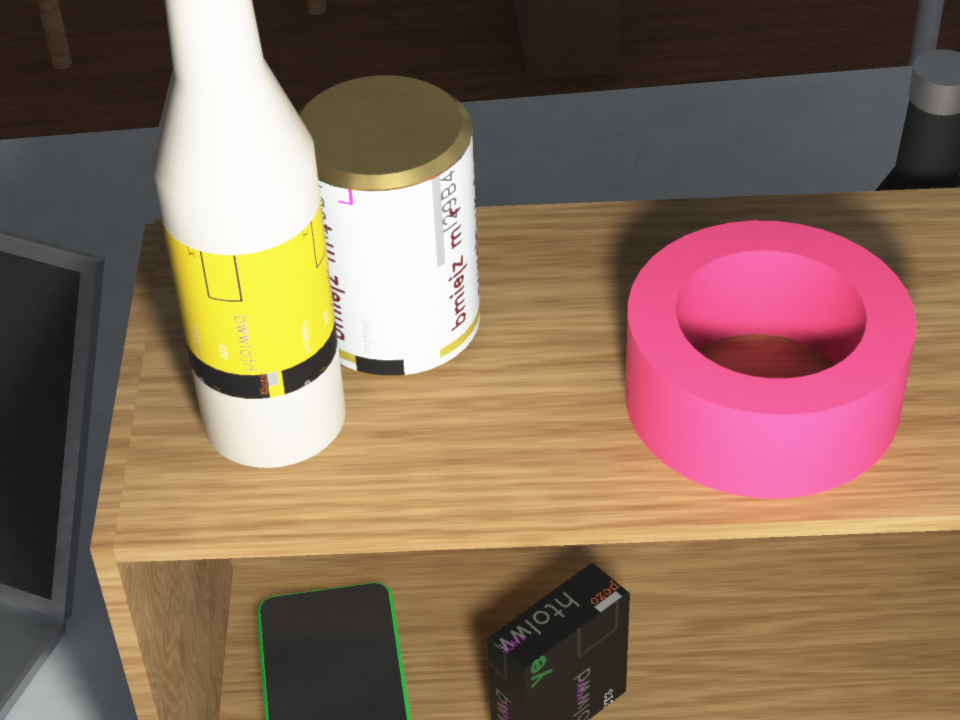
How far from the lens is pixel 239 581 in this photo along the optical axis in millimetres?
1029

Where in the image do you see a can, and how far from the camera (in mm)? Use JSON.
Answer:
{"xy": [397, 222], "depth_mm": 714}

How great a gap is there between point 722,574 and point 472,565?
141mm

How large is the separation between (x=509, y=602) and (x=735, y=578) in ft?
0.419

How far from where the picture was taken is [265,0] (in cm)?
271.4

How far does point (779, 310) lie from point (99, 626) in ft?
1.485

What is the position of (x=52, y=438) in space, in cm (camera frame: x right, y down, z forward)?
(-23.1, 4.2, 98.2)

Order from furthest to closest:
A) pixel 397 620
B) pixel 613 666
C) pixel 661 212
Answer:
pixel 397 620
pixel 613 666
pixel 661 212

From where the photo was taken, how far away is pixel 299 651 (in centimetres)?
98.2

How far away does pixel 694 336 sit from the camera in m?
0.777

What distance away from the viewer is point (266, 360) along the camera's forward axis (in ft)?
2.300

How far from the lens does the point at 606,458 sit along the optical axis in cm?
74.1

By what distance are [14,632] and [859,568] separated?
0.472 meters

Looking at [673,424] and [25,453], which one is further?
[25,453]

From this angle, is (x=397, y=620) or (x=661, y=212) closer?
(x=661, y=212)

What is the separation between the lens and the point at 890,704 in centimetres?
95.5

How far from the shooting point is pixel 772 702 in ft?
3.145

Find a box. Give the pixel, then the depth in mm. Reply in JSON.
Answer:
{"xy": [562, 652], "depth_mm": 892}

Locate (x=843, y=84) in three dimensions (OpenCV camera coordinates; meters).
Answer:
(0.273, -0.207, 1.365)
